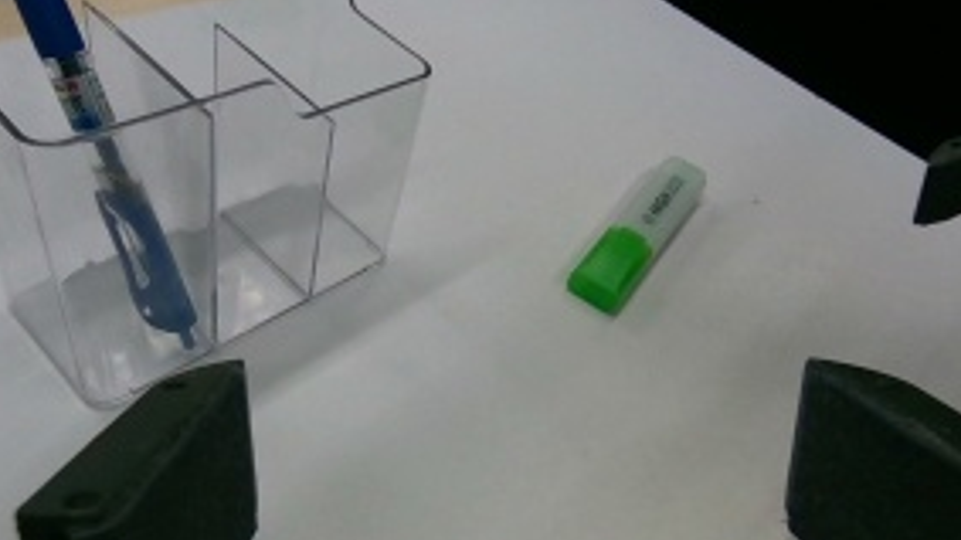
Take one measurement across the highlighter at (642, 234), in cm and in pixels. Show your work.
Real span ≈ 2.6 cm
Opposite edges: (615, 215), (662, 249)
Span in pixels = sqrt((662 - 615)^2 + (249 - 215)^2) = 58 px
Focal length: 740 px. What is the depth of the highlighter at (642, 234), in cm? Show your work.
Depth = focal length * real span / span in pixels = 740 * 2.6 / 58 = 33.2 cm
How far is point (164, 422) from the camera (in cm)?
7.8
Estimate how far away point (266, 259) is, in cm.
23.9
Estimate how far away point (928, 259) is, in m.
0.401
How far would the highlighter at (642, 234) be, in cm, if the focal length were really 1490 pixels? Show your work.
Depth = focal length * real span / span in pixels = 1490 * 2.6 / 58 = 66.8 cm
